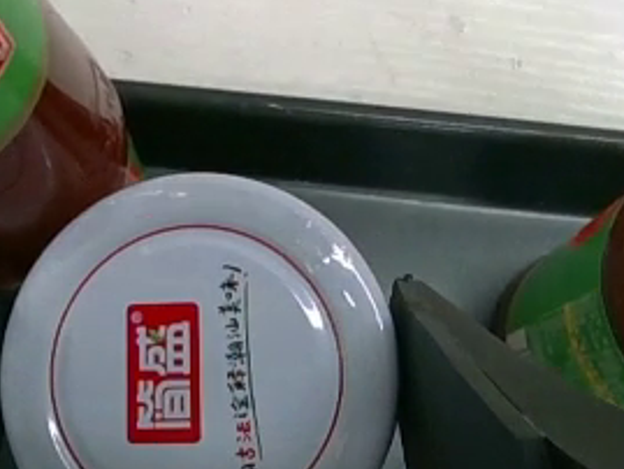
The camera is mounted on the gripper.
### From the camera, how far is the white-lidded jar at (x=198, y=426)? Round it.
Roughly 13 cm from the viewpoint.

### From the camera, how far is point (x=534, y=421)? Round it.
Roughly 9 cm from the viewpoint.

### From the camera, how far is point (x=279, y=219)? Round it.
Roughly 14 cm from the viewpoint.

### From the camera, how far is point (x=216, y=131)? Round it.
Roughly 24 cm from the viewpoint.

